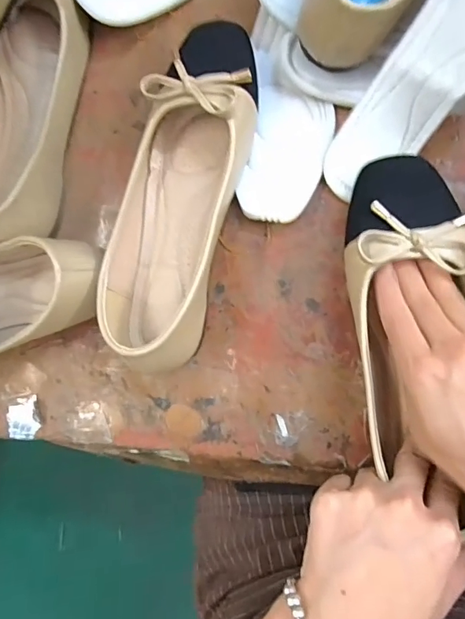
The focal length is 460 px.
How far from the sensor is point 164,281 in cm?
34.2

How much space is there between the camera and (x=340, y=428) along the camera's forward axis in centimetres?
33.2

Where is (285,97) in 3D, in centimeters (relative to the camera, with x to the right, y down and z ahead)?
(3.9, -15.6, 34.0)

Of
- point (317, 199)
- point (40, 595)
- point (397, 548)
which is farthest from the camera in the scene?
point (40, 595)

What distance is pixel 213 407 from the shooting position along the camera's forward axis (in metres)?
0.349

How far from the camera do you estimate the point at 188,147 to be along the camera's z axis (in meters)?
0.346

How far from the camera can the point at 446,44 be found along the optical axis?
0.266 meters

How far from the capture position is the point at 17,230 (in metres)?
0.332

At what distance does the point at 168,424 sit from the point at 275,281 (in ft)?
0.444

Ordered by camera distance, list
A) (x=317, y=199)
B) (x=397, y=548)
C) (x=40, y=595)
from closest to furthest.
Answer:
1. (x=397, y=548)
2. (x=317, y=199)
3. (x=40, y=595)

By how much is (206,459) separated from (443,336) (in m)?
0.192

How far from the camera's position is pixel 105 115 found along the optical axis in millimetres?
371

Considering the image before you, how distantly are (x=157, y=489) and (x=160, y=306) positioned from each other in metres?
1.269

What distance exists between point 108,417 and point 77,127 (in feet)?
0.763

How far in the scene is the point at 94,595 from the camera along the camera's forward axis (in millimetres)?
1340

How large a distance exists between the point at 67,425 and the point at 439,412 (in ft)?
0.894

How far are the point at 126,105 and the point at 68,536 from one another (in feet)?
4.445

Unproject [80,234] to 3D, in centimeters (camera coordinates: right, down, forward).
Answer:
(-12.0, -5.9, 36.6)

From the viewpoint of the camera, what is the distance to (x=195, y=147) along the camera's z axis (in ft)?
1.129

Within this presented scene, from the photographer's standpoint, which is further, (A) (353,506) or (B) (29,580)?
(B) (29,580)

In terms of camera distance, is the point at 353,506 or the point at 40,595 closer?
the point at 353,506

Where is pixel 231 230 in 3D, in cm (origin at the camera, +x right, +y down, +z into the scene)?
(-0.1, -6.0, 35.0)
